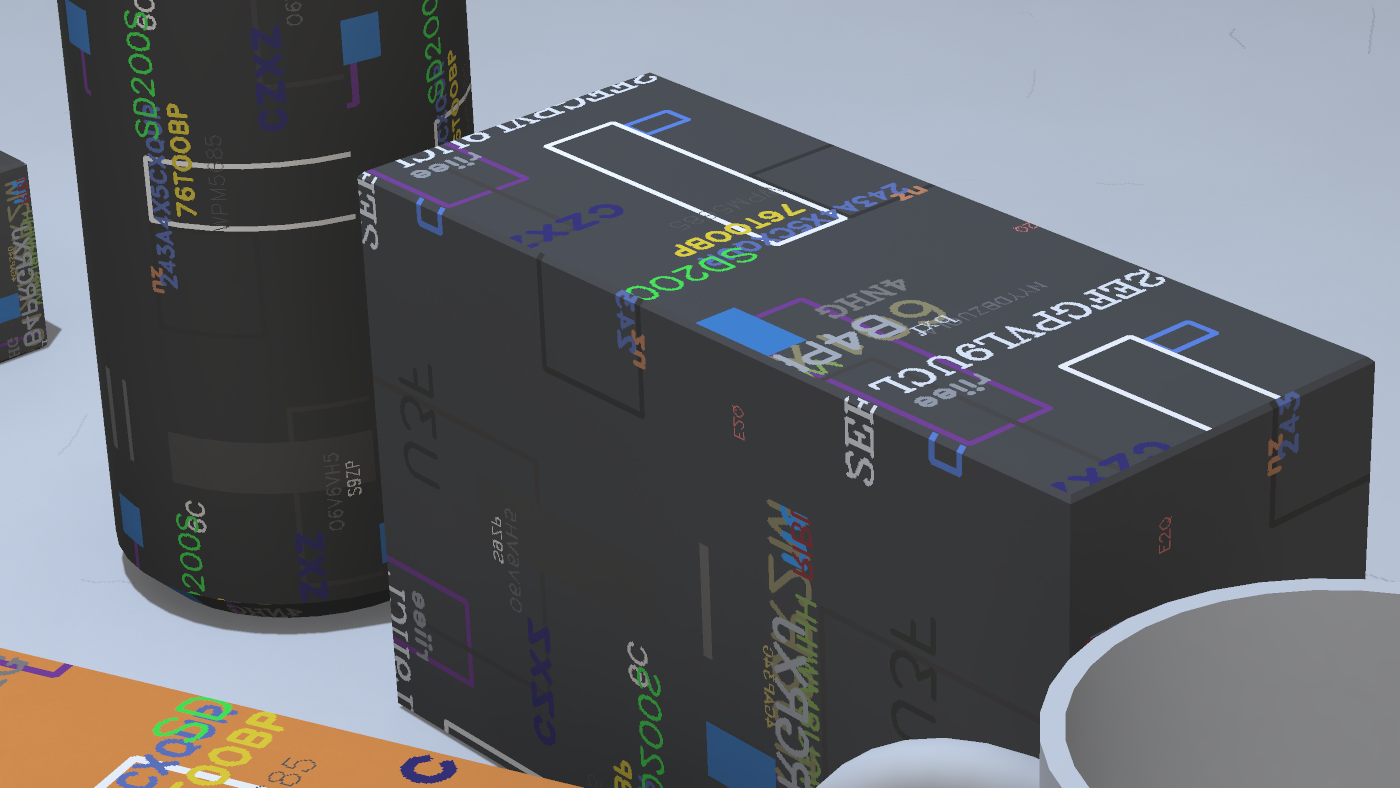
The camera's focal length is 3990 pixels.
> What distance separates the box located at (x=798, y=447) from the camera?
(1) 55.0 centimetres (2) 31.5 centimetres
(1) 55.0 centimetres
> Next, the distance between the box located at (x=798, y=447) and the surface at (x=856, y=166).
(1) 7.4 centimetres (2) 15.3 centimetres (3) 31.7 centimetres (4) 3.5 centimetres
(1) 7.4 centimetres
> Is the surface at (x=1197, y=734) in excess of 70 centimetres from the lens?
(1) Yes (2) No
(2) No
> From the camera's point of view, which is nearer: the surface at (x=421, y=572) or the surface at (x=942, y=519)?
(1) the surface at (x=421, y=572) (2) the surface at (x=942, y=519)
(2) the surface at (x=942, y=519)
